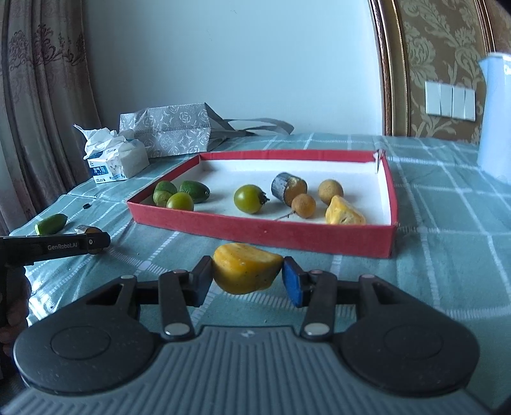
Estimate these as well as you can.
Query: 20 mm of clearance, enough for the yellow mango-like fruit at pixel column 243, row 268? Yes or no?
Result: No.
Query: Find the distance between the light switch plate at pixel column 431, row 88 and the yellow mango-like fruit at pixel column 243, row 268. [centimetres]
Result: 67.1 cm.
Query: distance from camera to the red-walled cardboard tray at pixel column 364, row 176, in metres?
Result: 0.314 m.
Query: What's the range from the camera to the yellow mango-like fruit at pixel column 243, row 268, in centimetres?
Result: 12.5 cm.
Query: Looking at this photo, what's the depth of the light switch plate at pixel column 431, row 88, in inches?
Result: 16.9 in.
